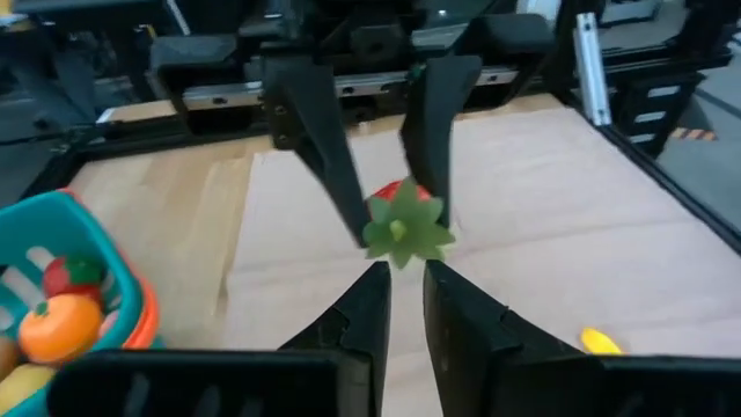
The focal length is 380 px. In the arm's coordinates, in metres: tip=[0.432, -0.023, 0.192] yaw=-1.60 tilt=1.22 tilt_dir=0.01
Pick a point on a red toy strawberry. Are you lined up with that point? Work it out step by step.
Red toy strawberry: at (73, 272)
Spot straight below the gripper: below the image
Offset right in the image ≈ -0.301 m
Offset up in the image ≈ 0.149 m
Image right, in the arm's axes = (cos(yaw), sin(yaw)) = (cos(-1.60), sin(-1.60)) = (-0.029, -1.000)
Image up, in the arm's axes = (-sin(yaw), cos(yaw)) = (1.000, -0.029)
Move = offset right × image right + offset up × image up = -0.301 × (-0.029, -1.000) + 0.149 × (1.000, -0.029) = (0.158, 0.297) m
Target = tip + move = (0.432, -0.023) + (0.158, 0.297) = (0.590, 0.274) m
Length of the move = √(0.158² + 0.297²) = 0.336 m
Lined up (within 0.02 m)? 0.336 ≥ 0.02, so no
